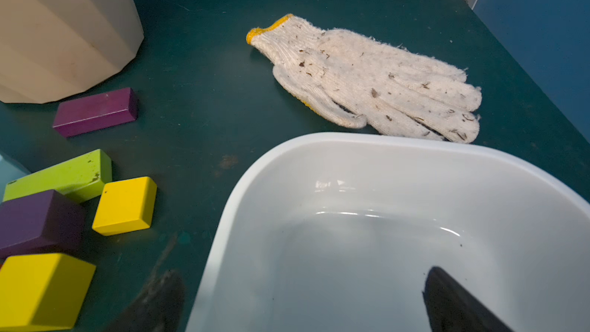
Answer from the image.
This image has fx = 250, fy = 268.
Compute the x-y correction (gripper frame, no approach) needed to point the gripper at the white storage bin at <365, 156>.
0.037 m right and 0.019 m up
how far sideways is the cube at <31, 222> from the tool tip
0.154 m left
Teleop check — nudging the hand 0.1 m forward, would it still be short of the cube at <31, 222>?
no
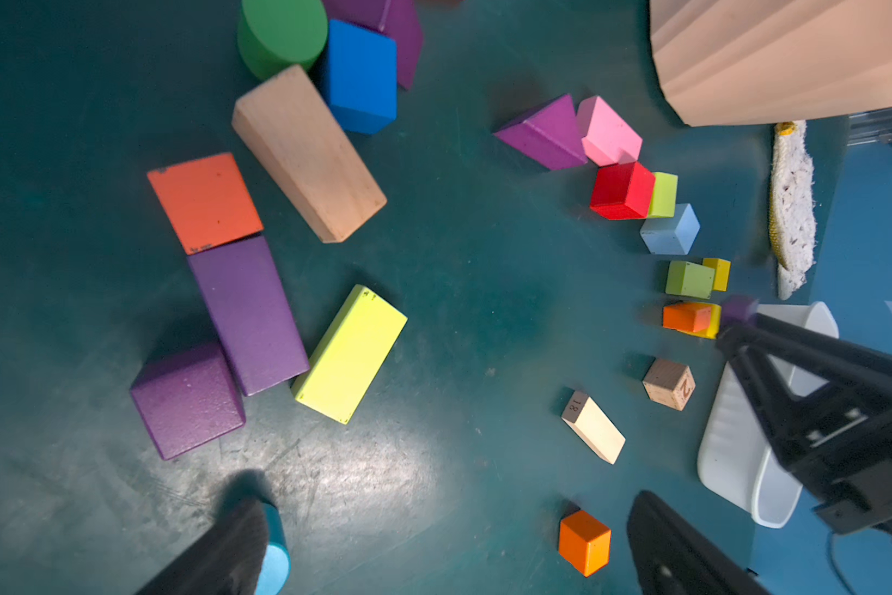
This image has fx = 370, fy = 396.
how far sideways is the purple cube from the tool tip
0.095 m left
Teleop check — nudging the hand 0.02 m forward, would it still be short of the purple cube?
yes
